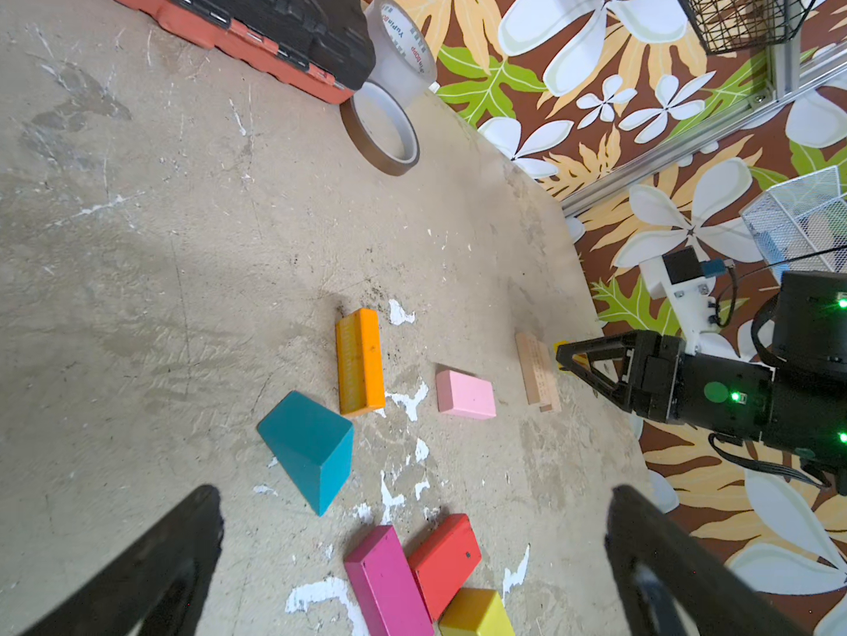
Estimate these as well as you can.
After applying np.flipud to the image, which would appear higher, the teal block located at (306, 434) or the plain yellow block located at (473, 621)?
the plain yellow block

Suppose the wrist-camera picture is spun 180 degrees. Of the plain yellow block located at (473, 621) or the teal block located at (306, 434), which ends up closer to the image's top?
the plain yellow block

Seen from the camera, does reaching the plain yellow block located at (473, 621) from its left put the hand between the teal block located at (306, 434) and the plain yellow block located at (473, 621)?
yes

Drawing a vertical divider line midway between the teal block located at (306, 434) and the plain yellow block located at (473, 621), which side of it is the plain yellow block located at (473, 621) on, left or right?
right

